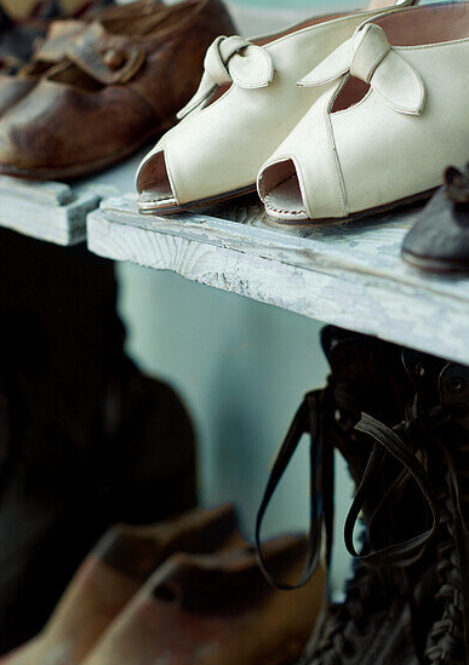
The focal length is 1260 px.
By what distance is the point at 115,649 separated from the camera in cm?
111

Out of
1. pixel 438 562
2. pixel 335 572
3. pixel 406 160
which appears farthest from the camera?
pixel 335 572

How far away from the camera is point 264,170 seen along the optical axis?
72cm

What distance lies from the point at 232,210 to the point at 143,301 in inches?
33.0

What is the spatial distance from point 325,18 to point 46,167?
0.75ft

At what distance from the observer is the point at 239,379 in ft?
4.84

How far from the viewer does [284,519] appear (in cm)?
143

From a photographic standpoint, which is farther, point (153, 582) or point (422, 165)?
point (153, 582)

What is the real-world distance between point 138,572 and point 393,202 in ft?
2.00

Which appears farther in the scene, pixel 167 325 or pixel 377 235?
pixel 167 325

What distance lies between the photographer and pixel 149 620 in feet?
3.64

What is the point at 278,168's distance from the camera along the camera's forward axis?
741mm

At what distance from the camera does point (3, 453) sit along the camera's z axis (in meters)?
1.27

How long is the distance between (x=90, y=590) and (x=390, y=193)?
2.04 feet

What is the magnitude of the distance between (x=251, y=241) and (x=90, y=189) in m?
0.24

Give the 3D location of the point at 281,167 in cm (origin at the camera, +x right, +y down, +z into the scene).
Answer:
(3, -10, 74)

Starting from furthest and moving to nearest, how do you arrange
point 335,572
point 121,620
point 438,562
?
point 335,572 → point 121,620 → point 438,562

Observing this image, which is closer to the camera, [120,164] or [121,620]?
[120,164]

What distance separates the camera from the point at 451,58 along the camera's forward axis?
700 millimetres

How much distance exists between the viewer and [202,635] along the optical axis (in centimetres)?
112

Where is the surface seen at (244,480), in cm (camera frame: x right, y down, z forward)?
(1, 17, 149)

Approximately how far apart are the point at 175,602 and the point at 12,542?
9.0 inches

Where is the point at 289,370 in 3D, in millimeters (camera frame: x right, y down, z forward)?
(60, 41, 1388)
